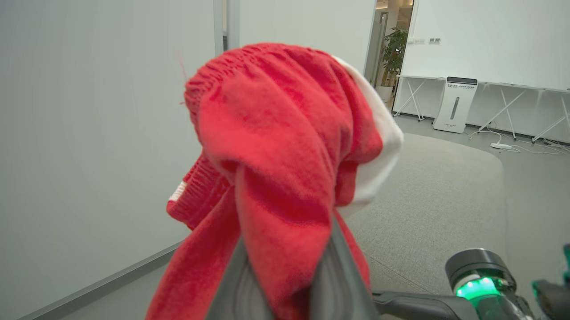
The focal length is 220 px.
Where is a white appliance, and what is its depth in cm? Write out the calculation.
Location: (460, 89)
Opposite edges: (447, 130), (463, 78)
Apparent size = sqrt((463 - 447)^2 + (130 - 78)^2) = 54 px
Real size ≈ 62.8 cm
Distance from the camera = focal length * real size / apparent size = 220 * 62.8 / 54 = 255.9 cm
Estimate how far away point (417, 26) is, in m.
2.747
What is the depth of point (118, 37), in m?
0.448
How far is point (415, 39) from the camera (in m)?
2.813
